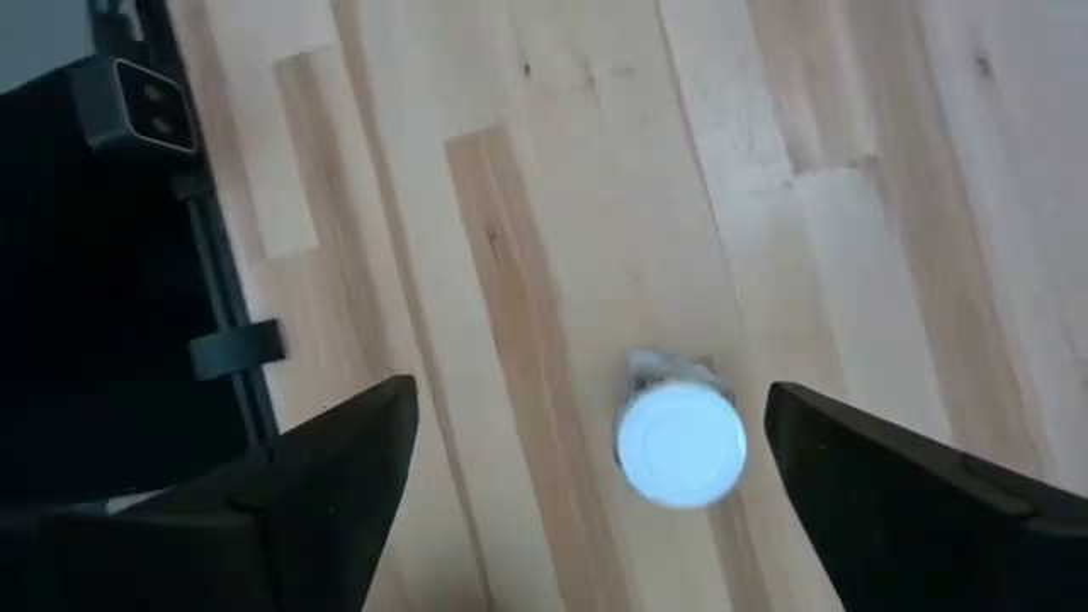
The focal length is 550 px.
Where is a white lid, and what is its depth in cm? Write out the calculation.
Position in the image: (680, 446)
Edge pixels: (617, 445), (745, 445)
Size in the image = 745 - 617 = 128 px
Real size ≈ 4.3 cm
Depth = focal length · real size / size in the image = 550 · 4.3 / 128 = 18.5 cm
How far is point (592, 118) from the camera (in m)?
0.299
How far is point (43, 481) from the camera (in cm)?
35.6
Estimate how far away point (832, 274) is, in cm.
28.6
